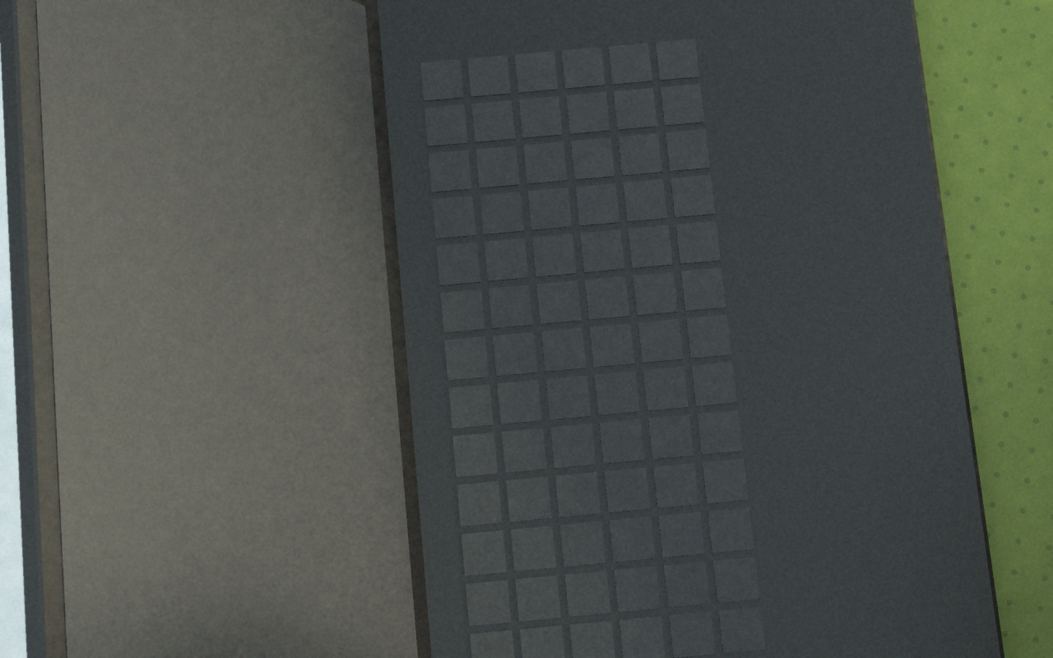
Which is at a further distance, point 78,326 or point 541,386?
point 541,386

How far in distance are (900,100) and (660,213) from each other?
0.108m

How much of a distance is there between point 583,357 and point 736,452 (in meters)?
0.070

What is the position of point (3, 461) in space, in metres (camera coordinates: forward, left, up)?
(1.613, 0.427, -0.108)

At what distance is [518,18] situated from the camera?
798 mm

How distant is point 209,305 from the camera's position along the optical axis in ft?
2.209

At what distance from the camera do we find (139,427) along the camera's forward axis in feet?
2.075

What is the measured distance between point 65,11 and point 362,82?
0.164 m

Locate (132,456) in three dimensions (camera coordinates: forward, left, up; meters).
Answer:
(0.627, 0.125, -0.041)

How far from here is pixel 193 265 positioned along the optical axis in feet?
2.198

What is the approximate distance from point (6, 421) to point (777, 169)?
0.996 m

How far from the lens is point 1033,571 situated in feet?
2.519

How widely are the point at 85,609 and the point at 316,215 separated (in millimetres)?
196

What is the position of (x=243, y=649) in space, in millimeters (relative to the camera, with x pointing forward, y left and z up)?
(656, 94, -106)

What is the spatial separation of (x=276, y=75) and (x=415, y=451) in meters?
0.153

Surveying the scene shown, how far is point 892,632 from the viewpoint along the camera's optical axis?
75.1 centimetres

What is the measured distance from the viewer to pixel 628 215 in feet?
2.564

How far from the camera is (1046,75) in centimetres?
80.7

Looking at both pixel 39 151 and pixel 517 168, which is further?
pixel 517 168

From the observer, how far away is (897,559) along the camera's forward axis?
75.6cm
